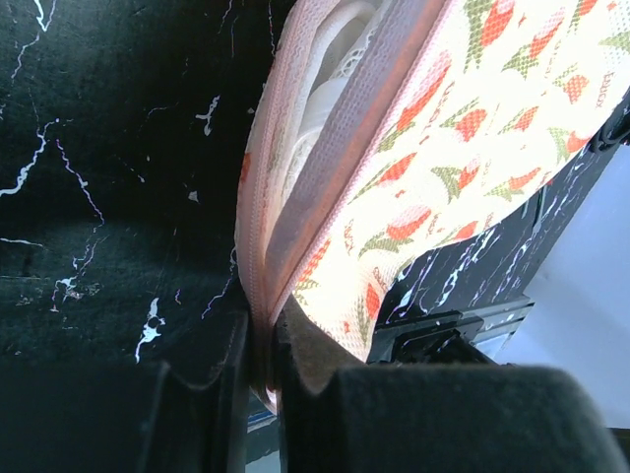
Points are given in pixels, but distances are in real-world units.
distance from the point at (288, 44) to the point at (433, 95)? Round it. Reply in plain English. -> That's roughly 8 cm.
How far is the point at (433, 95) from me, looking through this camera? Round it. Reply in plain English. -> It's 18 cm away.
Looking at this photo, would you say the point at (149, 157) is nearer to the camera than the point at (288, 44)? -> No
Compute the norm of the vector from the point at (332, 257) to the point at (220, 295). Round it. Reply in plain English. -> Straight line: 6 cm.
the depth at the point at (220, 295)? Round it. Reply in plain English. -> Somewhere near 22 cm.
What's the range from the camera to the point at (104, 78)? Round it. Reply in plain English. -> Roughly 13 cm from the viewpoint.
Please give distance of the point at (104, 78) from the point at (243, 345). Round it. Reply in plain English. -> About 10 cm.
